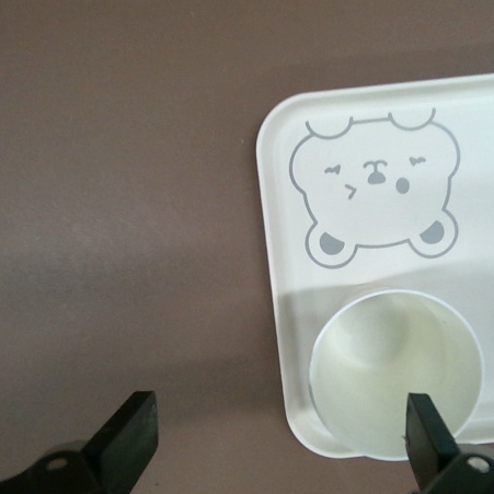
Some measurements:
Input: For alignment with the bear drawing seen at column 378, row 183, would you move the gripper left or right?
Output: right
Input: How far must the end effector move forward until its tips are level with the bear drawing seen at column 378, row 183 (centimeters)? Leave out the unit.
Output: 10.4
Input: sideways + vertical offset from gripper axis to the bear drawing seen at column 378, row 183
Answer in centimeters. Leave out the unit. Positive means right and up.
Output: [5.3, 9.8]
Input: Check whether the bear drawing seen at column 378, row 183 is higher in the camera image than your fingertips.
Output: yes
